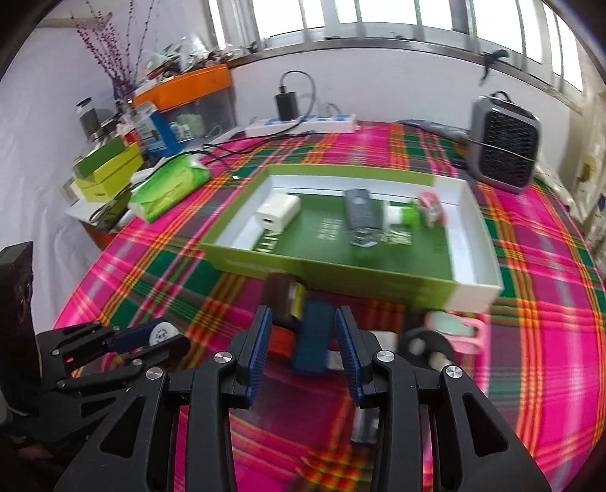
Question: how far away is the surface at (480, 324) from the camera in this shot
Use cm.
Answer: 11.6 cm

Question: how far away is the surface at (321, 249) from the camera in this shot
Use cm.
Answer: 20.8 cm

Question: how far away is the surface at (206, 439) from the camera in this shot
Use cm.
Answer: 4.2 cm

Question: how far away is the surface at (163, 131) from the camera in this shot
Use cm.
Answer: 48.4 cm

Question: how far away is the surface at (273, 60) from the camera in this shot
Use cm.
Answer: 45.4 cm

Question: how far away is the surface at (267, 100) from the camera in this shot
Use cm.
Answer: 55.1 cm

